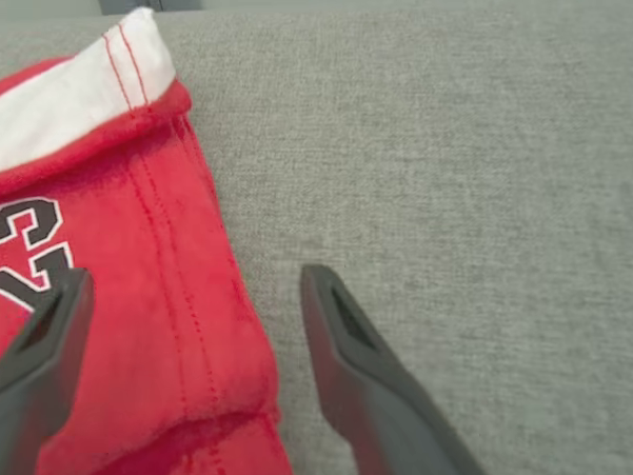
please estimate depth for pixel (229, 379)
Report lengths in millimeters. -> around 103 millimeters
please estimate depth for pixel (494, 322)
Report lengths in millimeters. -> around 128 millimeters
please estimate depth for pixel (480, 381)
Report lengths in millimeters. -> around 120 millimeters
please estimate depth for pixel (322, 83)
Report lengths in millimeters. -> around 178 millimeters
please estimate depth for pixel (573, 339)
Report lengths in millimeters. -> around 127 millimeters
please estimate depth for pixel (488, 279)
Report lengths in millimeters. -> around 135 millimeters
What depth would a depth sensor at the camera report for pixel (588, 361) (millimeters)? -> around 125 millimeters
If you measured straight from pixel (588, 361) to pixel (573, 339) with a ruler, what would you get (millimeters)? -> around 5 millimeters
